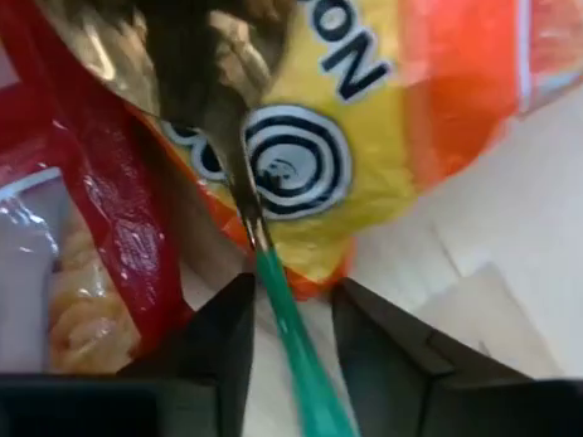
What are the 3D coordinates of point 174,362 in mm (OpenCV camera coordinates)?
(-18, 22, 60)

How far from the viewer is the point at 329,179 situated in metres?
0.07

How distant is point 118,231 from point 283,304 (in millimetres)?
40

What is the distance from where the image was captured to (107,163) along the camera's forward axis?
6.9 cm

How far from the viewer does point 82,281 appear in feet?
0.22

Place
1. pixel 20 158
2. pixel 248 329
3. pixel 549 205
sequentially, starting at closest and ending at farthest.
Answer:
pixel 20 158
pixel 248 329
pixel 549 205

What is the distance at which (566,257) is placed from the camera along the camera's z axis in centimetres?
11.6

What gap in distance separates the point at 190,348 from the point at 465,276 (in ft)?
0.27

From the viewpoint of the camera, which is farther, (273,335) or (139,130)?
(273,335)

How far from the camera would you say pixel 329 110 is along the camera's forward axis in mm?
66

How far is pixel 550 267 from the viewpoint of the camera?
0.12 metres

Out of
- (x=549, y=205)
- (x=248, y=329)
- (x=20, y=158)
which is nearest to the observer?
(x=20, y=158)

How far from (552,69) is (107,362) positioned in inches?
3.56

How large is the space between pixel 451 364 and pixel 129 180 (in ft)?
0.20

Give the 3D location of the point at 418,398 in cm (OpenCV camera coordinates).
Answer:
(1.9, 2.7, 6.2)

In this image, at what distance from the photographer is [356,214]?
80 millimetres

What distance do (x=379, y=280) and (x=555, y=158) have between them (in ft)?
0.17

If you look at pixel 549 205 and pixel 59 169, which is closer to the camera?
pixel 59 169

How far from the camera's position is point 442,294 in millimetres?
116

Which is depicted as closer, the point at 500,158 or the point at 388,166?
the point at 388,166

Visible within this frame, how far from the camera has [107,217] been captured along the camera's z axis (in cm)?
6.9

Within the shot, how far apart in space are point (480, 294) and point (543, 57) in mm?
69

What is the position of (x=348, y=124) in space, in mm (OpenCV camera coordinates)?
(9, -15, 67)
